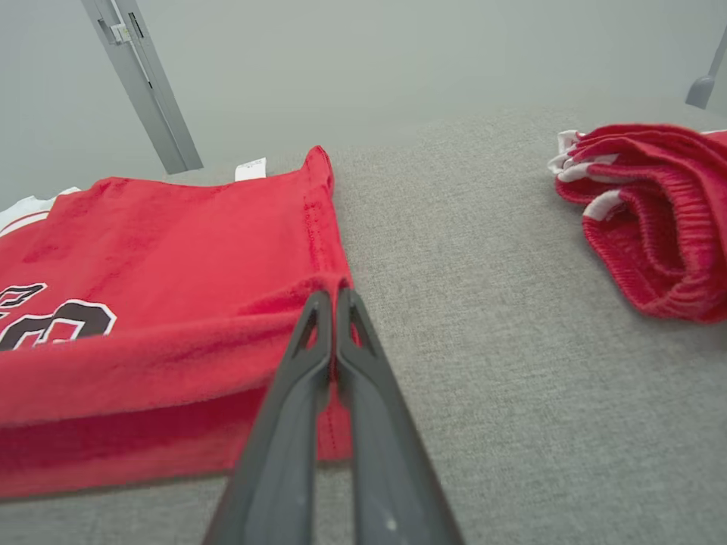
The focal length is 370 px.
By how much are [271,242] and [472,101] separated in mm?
578

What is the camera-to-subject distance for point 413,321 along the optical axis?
0.19 m

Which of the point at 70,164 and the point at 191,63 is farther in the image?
the point at 70,164

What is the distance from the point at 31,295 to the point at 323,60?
0.54 m

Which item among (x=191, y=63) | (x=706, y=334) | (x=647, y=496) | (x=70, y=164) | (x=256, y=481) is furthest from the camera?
(x=70, y=164)

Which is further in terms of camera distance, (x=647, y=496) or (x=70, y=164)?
(x=70, y=164)

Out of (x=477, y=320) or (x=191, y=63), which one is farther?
(x=191, y=63)

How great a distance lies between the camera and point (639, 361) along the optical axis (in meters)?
0.17

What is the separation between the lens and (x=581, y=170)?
0.22m

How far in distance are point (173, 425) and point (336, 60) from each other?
0.61m

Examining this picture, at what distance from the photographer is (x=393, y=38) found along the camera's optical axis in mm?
593

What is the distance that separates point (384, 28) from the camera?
1.906ft

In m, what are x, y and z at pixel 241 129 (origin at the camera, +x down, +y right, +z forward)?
(-0.255, -0.216, 0.646)

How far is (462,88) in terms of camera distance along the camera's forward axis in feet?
2.17

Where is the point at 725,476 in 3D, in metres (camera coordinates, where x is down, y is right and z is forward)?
(0.070, 0.125, 0.136)

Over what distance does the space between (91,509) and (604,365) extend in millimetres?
219

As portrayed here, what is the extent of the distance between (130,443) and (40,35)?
0.69m

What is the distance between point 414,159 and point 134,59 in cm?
52.8

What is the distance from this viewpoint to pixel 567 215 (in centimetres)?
23.8

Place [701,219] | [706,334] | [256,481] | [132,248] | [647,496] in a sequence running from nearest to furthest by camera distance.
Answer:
[256,481]
[647,496]
[701,219]
[706,334]
[132,248]

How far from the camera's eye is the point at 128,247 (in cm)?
24.2

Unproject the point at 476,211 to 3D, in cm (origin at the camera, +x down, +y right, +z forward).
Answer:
(-3.9, 7.2, 24.9)

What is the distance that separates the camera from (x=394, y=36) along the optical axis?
0.59 metres
